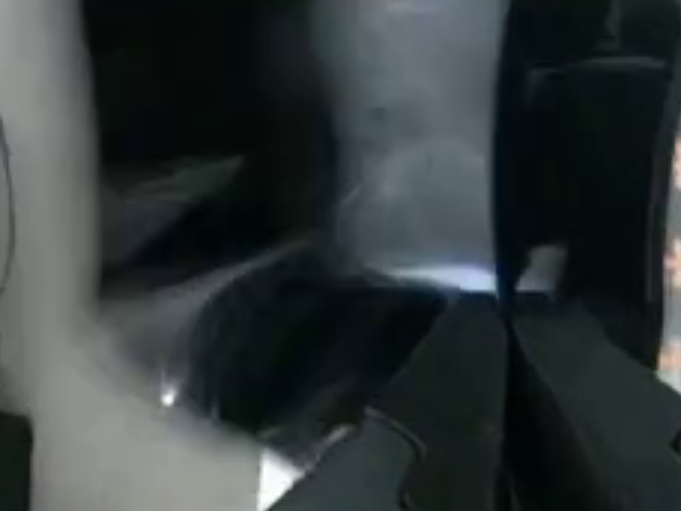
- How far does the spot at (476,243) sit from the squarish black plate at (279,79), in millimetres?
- around 40 millimetres
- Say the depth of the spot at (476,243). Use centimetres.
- around 12.8 centimetres
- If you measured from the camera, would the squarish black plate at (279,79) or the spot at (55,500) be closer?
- the squarish black plate at (279,79)
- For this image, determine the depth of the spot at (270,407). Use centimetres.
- around 13.1 centimetres
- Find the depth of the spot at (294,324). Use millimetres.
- around 140 millimetres
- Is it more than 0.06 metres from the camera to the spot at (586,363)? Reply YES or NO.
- YES
